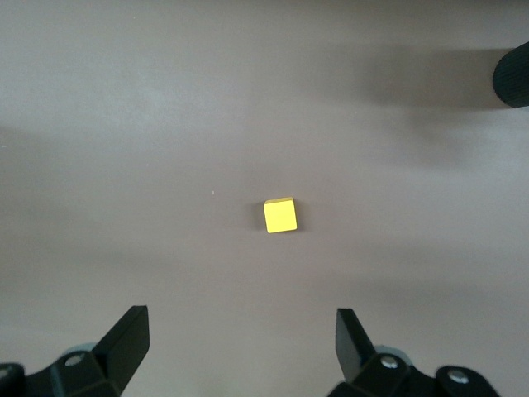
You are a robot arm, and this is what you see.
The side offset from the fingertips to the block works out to 37 millimeters right.
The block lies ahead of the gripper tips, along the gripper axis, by 369 millimeters.
